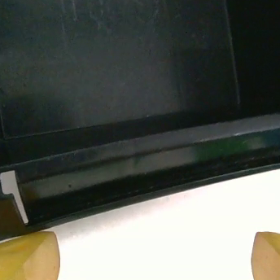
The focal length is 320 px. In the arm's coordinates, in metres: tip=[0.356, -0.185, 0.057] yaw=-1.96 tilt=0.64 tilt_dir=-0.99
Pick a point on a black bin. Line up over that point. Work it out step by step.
Black bin: at (110, 30)
Spot straight below the gripper: (119, 223)
Gap right in the image ~ -0.005 m
Gap up in the image ~ 0.076 m
Image right, in the arm's axes = (cos(yaw), sin(yaw)) = (cos(-1.96), sin(-1.96)) = (-0.379, -0.925)
Image up, in the arm's axes = (-sin(yaw), cos(yaw)) = (0.925, -0.379)
Move = gap right * image right + gap up * image up = -0.005 * (-0.379, -0.925) + 0.076 * (0.925, -0.379) = (0.072, -0.024) m
New position = tip + move = (0.356, -0.185) + (0.072, -0.024) = (0.428, -0.209) m
Distance to move = sqrt(0.072**2 + (-0.024)**2) = 0.076 m
Lined up already (within 0.02 m)? 0.076 >= 0.02, so no
